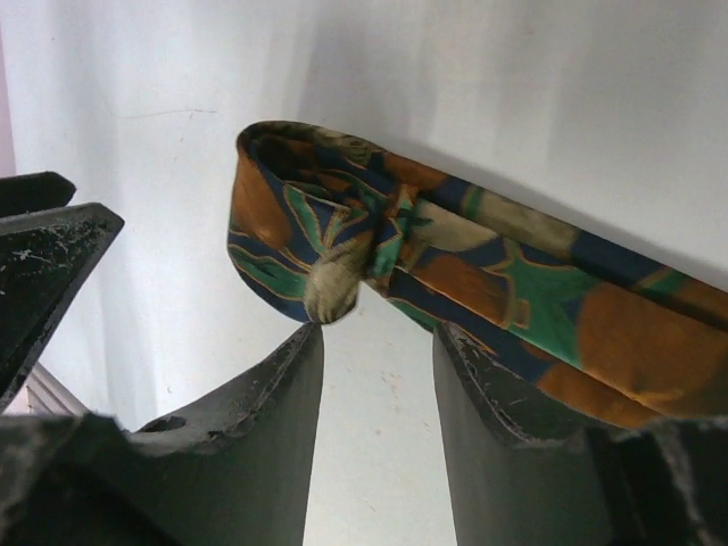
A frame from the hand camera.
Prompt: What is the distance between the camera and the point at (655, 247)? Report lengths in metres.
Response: 0.153 m

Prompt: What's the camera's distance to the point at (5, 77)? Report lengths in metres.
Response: 0.557 m

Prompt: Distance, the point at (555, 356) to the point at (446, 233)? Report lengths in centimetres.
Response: 6.0 cm

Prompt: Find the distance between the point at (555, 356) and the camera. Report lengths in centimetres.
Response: 16.9 cm

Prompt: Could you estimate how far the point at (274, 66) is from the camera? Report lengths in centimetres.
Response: 25.6 cm

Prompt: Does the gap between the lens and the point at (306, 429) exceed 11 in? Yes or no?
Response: no

